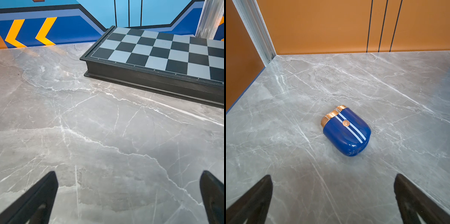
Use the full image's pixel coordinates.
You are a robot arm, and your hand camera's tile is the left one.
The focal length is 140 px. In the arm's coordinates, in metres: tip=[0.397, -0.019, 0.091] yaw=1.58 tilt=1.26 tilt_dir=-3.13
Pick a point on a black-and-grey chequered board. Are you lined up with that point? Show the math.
Black-and-grey chequered board: at (176, 60)
Going straight down, the gripper lands at: (130, 207)
Error right in the image ≈ 0.087 m
Error up in the image ≈ 0.203 m
Image right, in the arm's axes = (cos(yaw), sin(yaw)) = (cos(1.58), sin(1.58)) = (-0.009, 1.000)
Image up, in the arm's axes = (-sin(yaw), cos(yaw)) = (-1.000, -0.009)
Move = error right * image right + error up * image up = 0.087 * (-0.009, 1.000) + 0.203 * (-1.000, -0.009) = (-0.204, 0.085) m
Target = tip + move = (0.397, -0.019) + (-0.204, 0.085) = (0.193, 0.066) m
Length of the move = sqrt((-0.204)^2 + 0.085^2) = 0.221 m
Lined up (within 0.02 m)? 0.221 >= 0.02, so no
